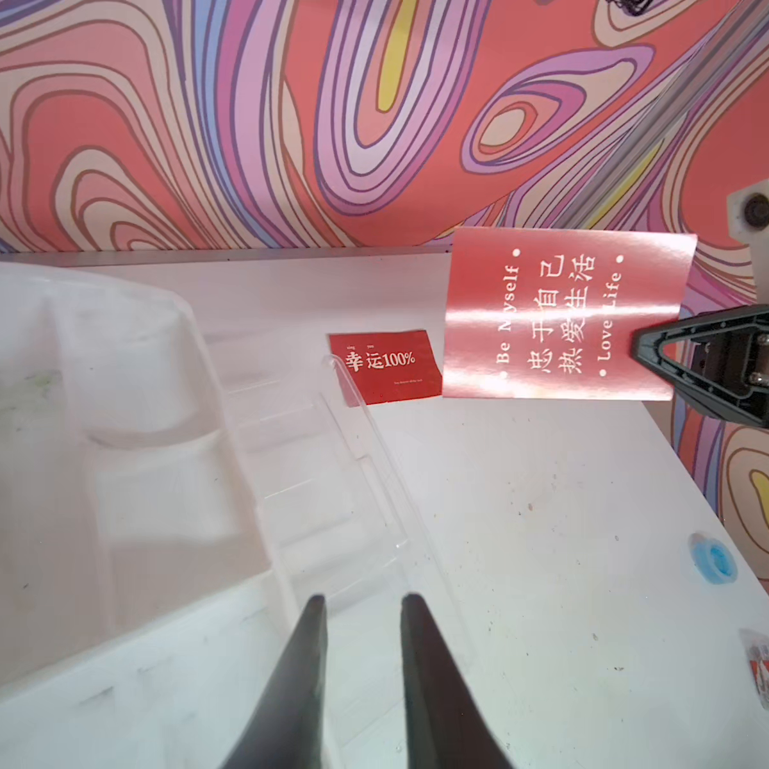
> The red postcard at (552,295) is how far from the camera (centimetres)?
26.3
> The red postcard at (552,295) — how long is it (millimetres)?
140
